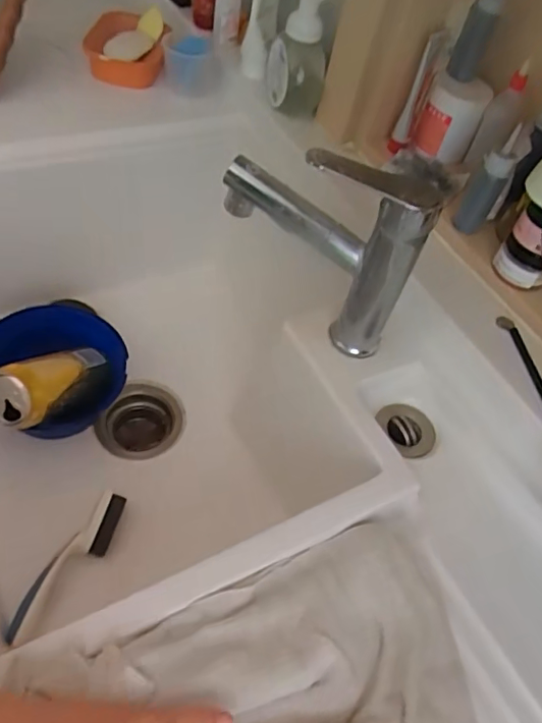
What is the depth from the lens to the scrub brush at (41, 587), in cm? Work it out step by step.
Opposite edges: (126, 498), (5, 644)
Actual size across the line of sight: about 19.6 cm
Size in the image = sqrt((126 - 5)^2 + (644 - 498)^2) = 190 px
Focal length: about 570 px
Depth = focal length * actual size / size in the image = 570 * 19.6 / 190 = 58.8 cm
